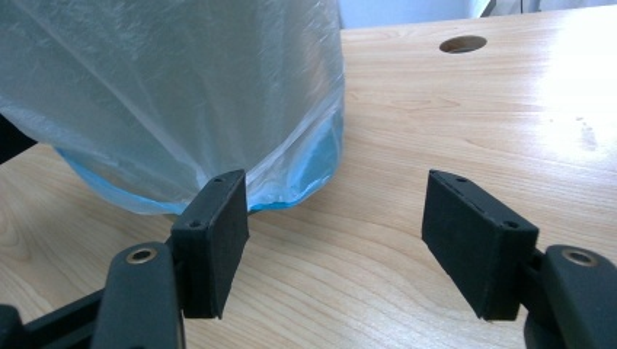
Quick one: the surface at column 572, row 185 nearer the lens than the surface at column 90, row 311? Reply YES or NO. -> NO
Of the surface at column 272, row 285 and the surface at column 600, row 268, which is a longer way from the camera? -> the surface at column 272, row 285
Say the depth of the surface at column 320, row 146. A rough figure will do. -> about 17 centimeters
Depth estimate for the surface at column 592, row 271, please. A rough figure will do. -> about 6 centimeters
